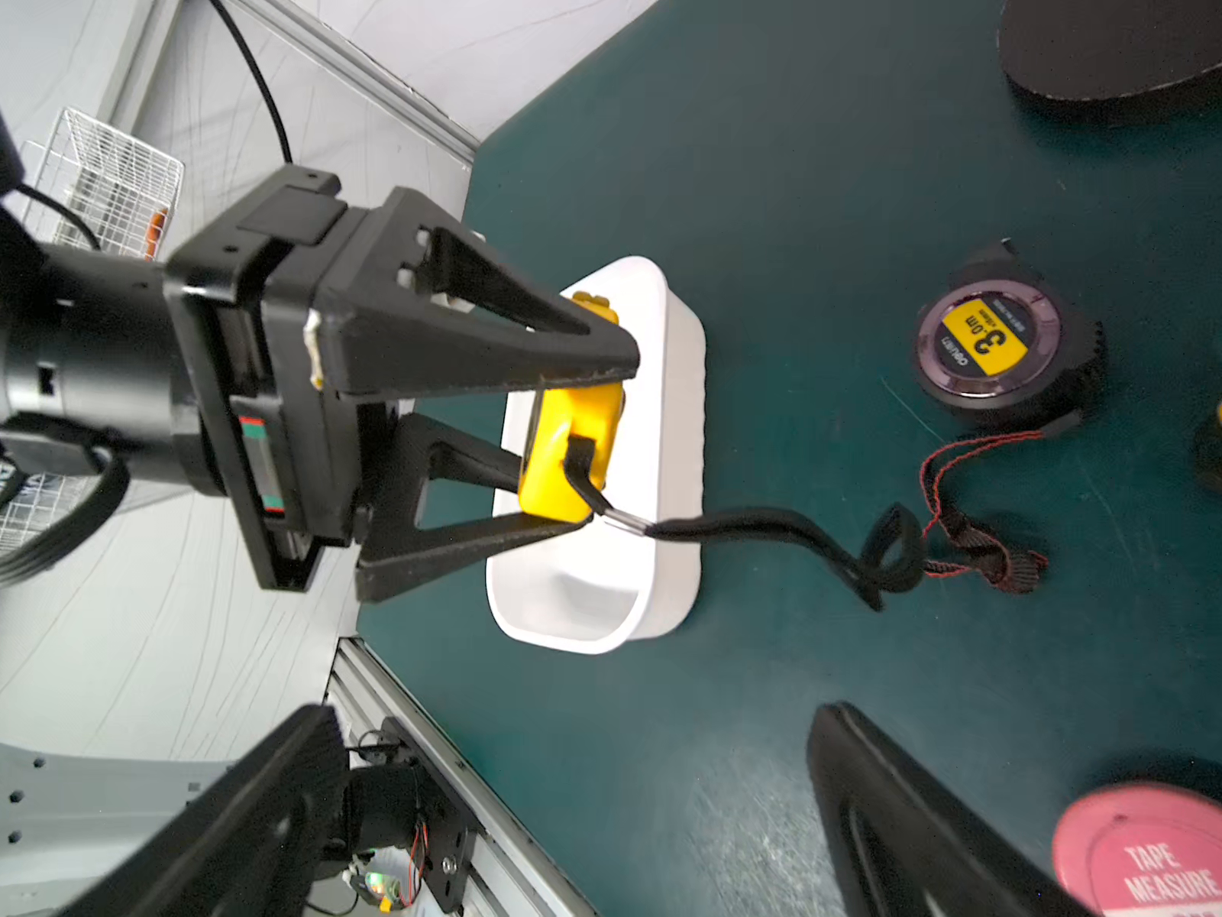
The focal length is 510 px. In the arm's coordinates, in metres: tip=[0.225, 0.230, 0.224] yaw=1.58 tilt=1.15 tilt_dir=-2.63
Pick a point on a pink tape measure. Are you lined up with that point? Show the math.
Pink tape measure: pixel (1155, 851)
Where the gripper would land if lowered straight down: (925, 733)
Offset right in the image ≈ 0.061 m
Offset up in the image ≈ -0.031 m
Image right, in the arm's axes = (cos(yaw), sin(yaw)) = (cos(1.58), sin(1.58)) = (-0.009, 1.000)
Image up, in the arm's axes = (-sin(yaw), cos(yaw)) = (-1.000, -0.009)
Move = offset right × image right + offset up × image up = 0.061 × (-0.009, 1.000) + (-0.031) × (-1.000, -0.009) = (0.030, 0.061) m
Goal = tip + move = (0.225, 0.230) + (0.030, 0.061) = (0.255, 0.291) m
Distance to move = √(0.030² + 0.061²) = 0.068 m
Lined up (within 0.02 m)? 0.068 ≥ 0.02, so no
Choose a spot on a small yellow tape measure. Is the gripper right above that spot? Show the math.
Small yellow tape measure: pixel (570, 412)
Where the gripper would land if lowered straight down: (925, 733)
Offset right in the image ≈ -0.023 m
Offset up in the image ≈ 0.084 m
Image right, in the arm's axes = (cos(yaw), sin(yaw)) = (cos(1.58), sin(1.58)) = (-0.009, 1.000)
Image up, in the arm's axes = (-sin(yaw), cos(yaw)) = (-1.000, -0.009)
Move = offset right × image right + offset up × image up = -0.023 × (-0.009, 1.000) + 0.084 × (-1.000, -0.009) = (-0.084, -0.024) m
Goal = tip + move = (0.225, 0.230) + (-0.084, -0.024) = (0.141, 0.206) m
Distance to move = √((-0.084)² + (-0.024)²) = 0.087 m
Lined up (within 0.02 m)? 0.087 ≥ 0.02, so no
